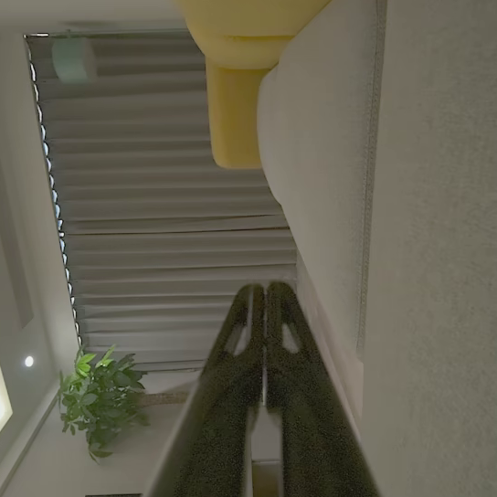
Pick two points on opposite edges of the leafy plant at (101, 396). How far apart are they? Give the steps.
Real size ≈ 72.2 cm
Edge pixels: (98, 360), (107, 455)
Apparent size = √((107 − 98)² + (455 − 360)²) = 95 px
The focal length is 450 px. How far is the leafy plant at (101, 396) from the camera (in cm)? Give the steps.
Depth = focal length × real size ÷ apparent size = 450 × 72.2 ÷ 95 = 342.0 cm
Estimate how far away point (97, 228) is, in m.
3.896
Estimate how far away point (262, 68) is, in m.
2.471
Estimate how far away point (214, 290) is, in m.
4.117
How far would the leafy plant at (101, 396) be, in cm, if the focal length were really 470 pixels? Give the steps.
Depth = focal length × real size ÷ apparent size = 470 × 72.2 ÷ 95 = 357.2 cm
